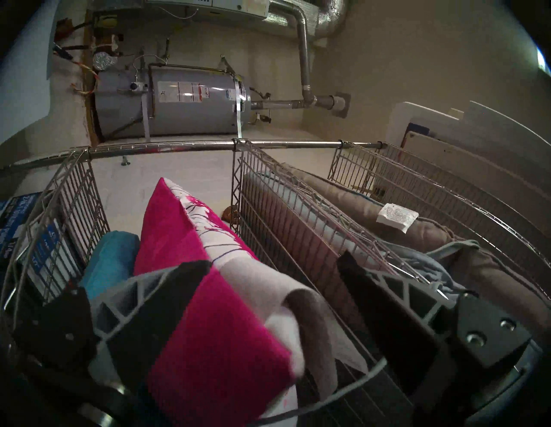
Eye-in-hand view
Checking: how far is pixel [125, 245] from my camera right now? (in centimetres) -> Roughly 33.3 cm from the viewpoint.
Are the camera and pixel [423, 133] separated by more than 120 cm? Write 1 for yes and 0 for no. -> 0
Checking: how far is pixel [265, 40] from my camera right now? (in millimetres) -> 2236 mm, roughly.
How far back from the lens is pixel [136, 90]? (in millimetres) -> It's 1480 mm away.
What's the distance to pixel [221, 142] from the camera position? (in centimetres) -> It's 49.7 cm away.
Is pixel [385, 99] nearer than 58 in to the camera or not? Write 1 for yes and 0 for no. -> 0
